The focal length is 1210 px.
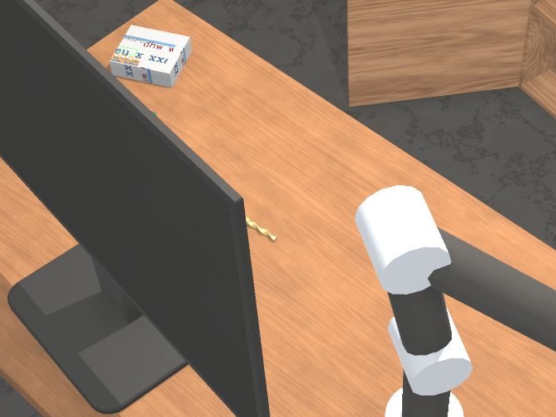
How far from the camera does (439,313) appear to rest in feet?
3.55

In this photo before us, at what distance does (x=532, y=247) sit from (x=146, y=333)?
46.3 centimetres

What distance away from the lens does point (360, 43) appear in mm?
2610

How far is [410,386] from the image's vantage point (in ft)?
3.74

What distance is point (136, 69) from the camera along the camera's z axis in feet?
5.33

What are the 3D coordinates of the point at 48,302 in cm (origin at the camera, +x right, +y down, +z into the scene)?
(-26.6, 10.9, 140.9)

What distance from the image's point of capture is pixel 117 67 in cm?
163.5

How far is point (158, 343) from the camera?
136.5 centimetres

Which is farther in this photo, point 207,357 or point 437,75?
point 437,75

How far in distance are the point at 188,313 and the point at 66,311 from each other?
0.33 m

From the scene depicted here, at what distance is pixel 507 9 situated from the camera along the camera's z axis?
101.64 inches

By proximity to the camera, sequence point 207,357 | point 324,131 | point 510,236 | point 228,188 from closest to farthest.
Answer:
point 228,188, point 207,357, point 510,236, point 324,131

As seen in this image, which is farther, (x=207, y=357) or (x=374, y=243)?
(x=207, y=357)

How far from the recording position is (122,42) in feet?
5.42

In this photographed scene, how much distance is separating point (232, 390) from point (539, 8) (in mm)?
1658

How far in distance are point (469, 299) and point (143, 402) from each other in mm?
460

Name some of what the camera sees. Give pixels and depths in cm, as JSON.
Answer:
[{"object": "monitor", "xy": [112, 209], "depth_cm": 113.6}, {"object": "box", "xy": [150, 55], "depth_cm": 163.2}]

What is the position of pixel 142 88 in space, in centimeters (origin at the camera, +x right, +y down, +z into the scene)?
(-18.2, -16.2, 163.4)
